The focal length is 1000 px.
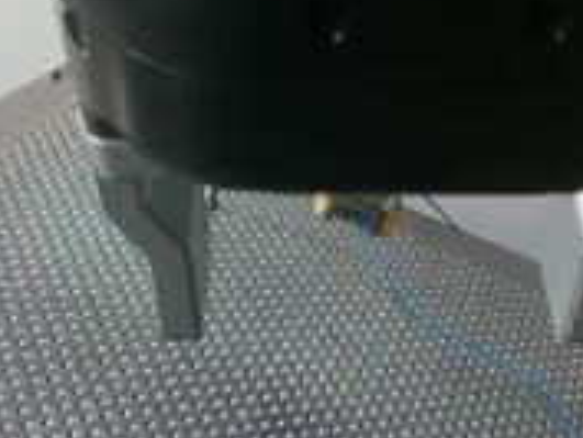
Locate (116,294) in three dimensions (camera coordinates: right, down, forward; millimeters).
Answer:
(-145, 63, 832)

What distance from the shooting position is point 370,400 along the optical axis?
80.5cm

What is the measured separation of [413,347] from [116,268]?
0.269 meters

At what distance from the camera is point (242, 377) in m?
0.786

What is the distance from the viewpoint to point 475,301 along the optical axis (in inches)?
38.27

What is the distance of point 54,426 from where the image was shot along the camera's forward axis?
692mm

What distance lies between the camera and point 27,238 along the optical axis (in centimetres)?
86.3

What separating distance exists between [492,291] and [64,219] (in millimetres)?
422

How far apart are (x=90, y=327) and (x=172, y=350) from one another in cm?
6.7

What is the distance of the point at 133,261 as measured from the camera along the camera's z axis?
2.875 ft

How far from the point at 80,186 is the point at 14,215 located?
0.087 meters

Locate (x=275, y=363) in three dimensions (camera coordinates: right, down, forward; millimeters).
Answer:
(-14, 119, 813)

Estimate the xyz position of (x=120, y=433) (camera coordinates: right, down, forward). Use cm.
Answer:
(-12.1, 15.1, 70.2)

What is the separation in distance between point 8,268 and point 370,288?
0.331 metres

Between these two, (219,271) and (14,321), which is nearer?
(14,321)

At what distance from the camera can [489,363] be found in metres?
0.893

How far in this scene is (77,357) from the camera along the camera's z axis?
0.756 m

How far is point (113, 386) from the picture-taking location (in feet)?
2.432

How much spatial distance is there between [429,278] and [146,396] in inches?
14.01
